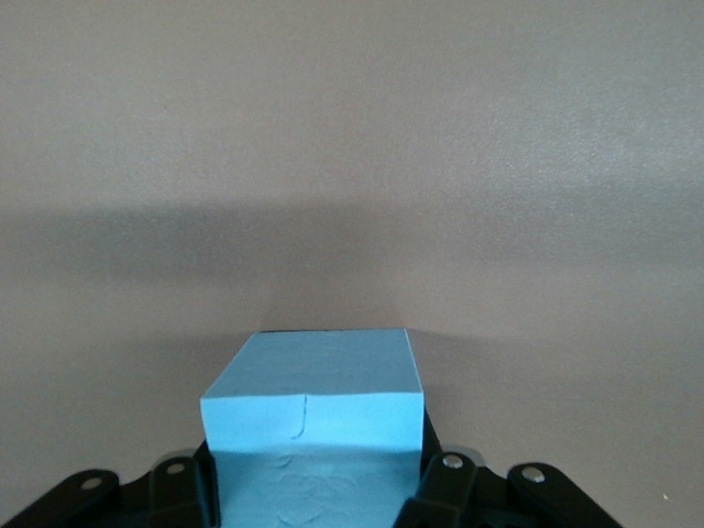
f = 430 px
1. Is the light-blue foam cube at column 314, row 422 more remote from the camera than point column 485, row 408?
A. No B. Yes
A
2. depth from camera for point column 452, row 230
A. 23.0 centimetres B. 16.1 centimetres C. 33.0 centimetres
B
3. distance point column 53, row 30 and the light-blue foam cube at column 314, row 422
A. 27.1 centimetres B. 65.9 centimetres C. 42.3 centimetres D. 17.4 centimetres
D
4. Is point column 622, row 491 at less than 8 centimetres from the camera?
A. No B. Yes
A
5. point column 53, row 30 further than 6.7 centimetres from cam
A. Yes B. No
A
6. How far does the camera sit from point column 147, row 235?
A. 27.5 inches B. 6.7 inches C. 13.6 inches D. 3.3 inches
B
